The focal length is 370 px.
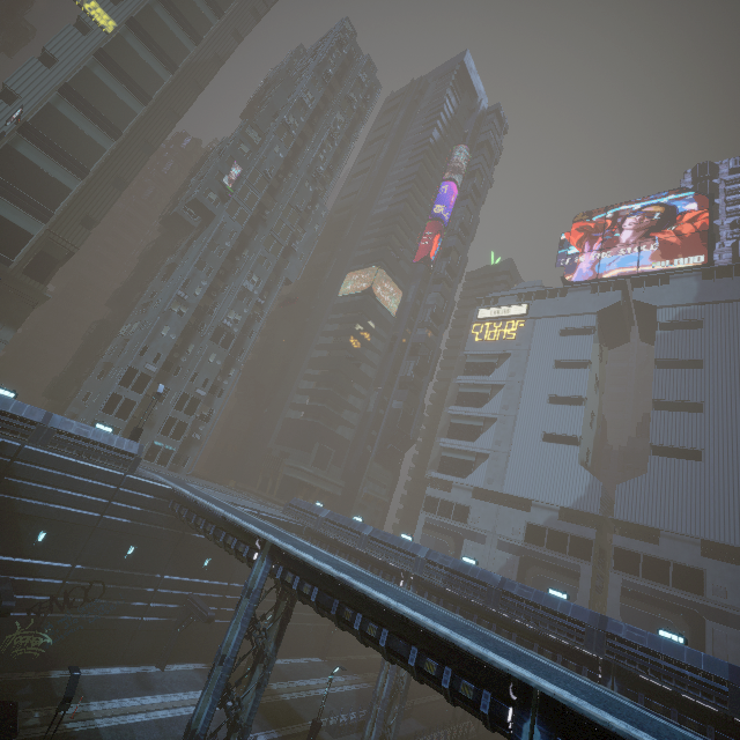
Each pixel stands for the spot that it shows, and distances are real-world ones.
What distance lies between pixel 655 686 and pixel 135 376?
46.8 metres

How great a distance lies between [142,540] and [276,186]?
47188 mm

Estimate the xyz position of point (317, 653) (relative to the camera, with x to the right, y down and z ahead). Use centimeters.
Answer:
(-560, 3021, 3938)

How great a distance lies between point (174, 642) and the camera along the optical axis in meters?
27.8

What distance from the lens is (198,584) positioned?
29.7 m

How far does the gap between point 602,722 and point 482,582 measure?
59.1 feet

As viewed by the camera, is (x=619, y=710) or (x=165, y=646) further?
(x=165, y=646)

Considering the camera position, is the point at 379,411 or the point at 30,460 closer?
the point at 30,460

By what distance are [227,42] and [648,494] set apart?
264 ft

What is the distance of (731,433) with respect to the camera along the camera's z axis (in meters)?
41.7

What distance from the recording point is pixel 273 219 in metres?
51.9

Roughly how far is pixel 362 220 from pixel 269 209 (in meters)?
31.3

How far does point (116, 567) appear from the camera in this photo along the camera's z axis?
84.3ft

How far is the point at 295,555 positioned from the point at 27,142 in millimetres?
44760

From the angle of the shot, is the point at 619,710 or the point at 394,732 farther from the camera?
the point at 394,732

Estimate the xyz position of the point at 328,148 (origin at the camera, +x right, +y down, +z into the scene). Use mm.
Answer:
(-6535, -35252, 58906)

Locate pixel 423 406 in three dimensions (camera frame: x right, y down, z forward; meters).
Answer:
(10.16, 6.88, 69.94)

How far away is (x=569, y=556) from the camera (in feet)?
147

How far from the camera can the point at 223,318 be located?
45.7 meters

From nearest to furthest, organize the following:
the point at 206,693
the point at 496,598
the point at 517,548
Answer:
1. the point at 206,693
2. the point at 496,598
3. the point at 517,548

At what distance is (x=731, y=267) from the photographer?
49.8 meters

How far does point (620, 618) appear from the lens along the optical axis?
39.8 metres

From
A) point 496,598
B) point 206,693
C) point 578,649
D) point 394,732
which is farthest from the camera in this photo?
point 394,732
